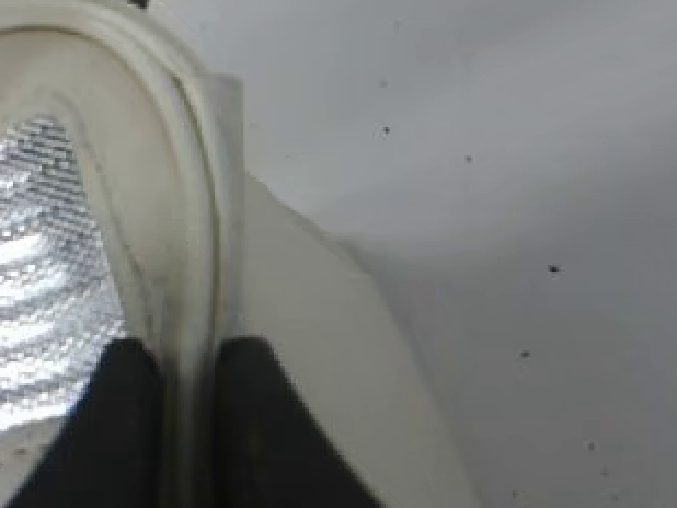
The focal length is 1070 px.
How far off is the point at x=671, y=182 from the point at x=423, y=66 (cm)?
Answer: Somewhere around 6.5 centimeters.
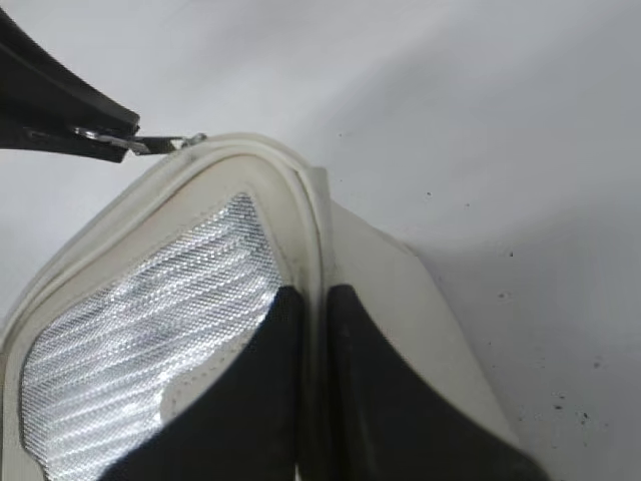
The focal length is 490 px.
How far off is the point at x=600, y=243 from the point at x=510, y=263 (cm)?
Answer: Somewhere around 3.9 centimeters.
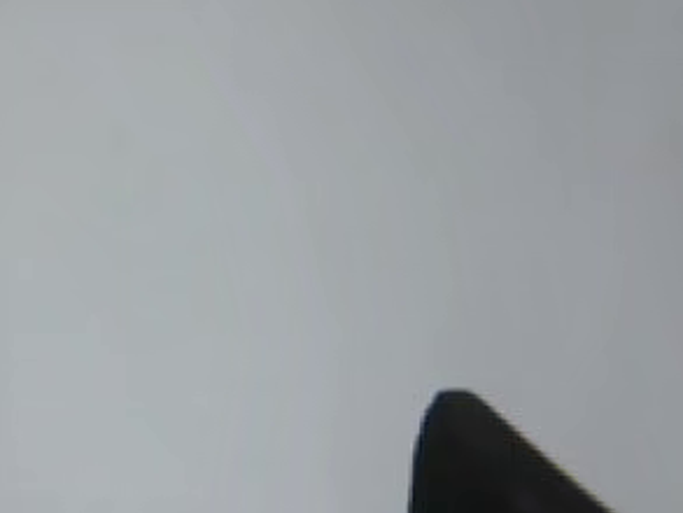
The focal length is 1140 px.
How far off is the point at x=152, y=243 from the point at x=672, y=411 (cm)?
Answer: Somewhere around 17.3 centimeters.
